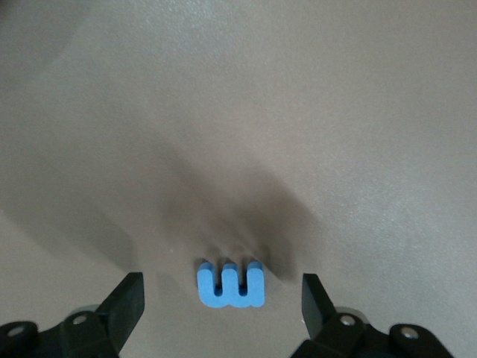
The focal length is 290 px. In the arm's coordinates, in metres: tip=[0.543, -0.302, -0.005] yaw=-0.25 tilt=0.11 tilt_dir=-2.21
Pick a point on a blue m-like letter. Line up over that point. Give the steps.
Blue m-like letter: at (232, 294)
Where the gripper would land: (222, 291)
Gap right in the picture ≈ 0.006 m
Gap up in the picture ≈ 0.001 m
Picture right, in the arm's axes = (cos(yaw), sin(yaw)) = (cos(-0.25), sin(-0.25)) = (0.969, -0.247)
Picture up, in the arm's axes = (-sin(yaw), cos(yaw)) = (0.247, 0.969)
Move = gap right · picture right + gap up · picture up = 0.006 · (0.969, -0.247) + 0.001 · (0.247, 0.969) = (0.006, -0.001) m
New position = tip + move = (0.543, -0.302) + (0.006, -0.001) = (0.549, -0.303) m
Distance to move = √(0.006² + (-0.001)²) = 0.006 m
Lined up before moving (within 0.02 m)? 0.006 < 0.02, so yes
